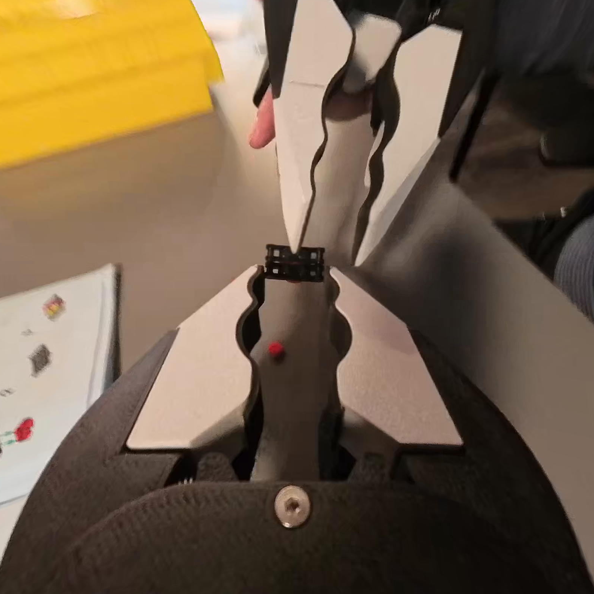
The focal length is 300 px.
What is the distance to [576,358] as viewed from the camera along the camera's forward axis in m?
0.161

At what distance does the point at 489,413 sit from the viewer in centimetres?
7.0

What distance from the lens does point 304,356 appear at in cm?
17.6

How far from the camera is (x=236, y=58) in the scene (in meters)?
0.429

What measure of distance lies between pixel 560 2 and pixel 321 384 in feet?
0.965

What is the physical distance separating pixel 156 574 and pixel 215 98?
434 millimetres

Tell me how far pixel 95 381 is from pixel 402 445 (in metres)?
0.170

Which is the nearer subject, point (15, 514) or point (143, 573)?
point (143, 573)

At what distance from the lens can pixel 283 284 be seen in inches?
8.07

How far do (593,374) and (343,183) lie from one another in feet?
0.673

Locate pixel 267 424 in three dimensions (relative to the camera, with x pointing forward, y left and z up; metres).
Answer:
(0.156, 0.015, -0.067)

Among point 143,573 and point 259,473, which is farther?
point 259,473

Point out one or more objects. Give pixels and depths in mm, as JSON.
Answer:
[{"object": "yellow box", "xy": [52, 75], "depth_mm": 272}, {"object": "loose red stud", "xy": [275, 349], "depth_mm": 175}, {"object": "small black lego assembly", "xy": [295, 266], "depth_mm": 148}, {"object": "open instruction booklet", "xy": [21, 388], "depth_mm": 170}, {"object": "grey table", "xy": [169, 212], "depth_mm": 257}]

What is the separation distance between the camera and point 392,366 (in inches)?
3.22

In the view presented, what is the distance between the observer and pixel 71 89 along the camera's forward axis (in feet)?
0.931

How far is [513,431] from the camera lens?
0.066 meters

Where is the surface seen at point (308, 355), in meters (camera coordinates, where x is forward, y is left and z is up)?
(0.176, -0.006, -0.034)

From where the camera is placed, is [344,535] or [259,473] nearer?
[344,535]
